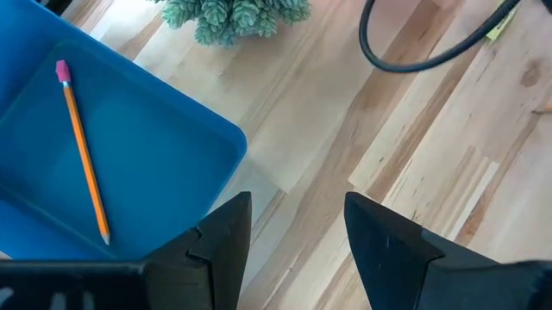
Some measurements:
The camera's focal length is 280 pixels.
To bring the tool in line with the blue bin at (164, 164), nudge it left.
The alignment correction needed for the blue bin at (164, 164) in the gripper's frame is 13.1 centimeters to the left and 5.2 centimeters down.
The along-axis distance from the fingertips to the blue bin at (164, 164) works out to 17.8 centimeters.
